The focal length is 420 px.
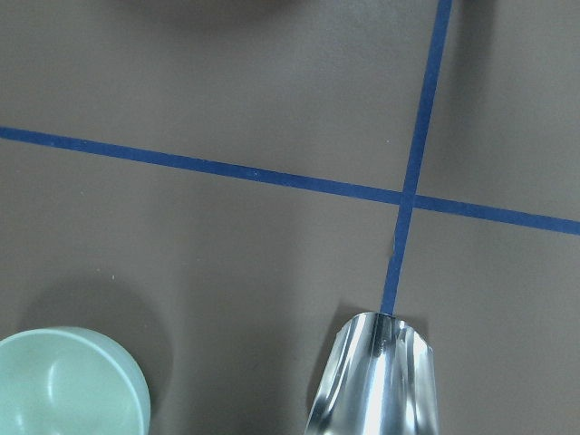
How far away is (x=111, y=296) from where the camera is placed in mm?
343

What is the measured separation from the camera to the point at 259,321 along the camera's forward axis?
0.333 meters

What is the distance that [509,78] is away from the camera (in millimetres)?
309

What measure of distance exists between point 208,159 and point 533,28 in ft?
0.856

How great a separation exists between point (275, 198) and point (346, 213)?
0.056 m

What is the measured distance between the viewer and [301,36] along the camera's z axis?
0.320 meters

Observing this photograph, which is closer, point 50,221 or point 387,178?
point 387,178

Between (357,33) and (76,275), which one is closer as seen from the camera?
(357,33)

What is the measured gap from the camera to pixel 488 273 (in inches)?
12.44

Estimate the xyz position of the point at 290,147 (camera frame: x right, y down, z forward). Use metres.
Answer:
(-0.001, -0.053, 0.325)

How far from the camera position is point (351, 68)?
31.8 cm

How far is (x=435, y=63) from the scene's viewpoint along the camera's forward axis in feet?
1.026

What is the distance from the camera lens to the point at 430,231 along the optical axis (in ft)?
1.044

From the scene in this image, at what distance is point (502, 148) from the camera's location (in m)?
0.311

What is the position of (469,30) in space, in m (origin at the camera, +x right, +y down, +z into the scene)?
(0.132, -0.138, 0.310)

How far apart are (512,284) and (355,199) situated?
13.3cm

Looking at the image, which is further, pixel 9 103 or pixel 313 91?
pixel 9 103

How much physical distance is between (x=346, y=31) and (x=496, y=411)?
0.312 m

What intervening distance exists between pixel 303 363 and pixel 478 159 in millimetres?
206

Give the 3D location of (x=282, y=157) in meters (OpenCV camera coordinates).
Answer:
(-0.007, -0.046, 0.326)

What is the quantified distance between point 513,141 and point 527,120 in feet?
0.062
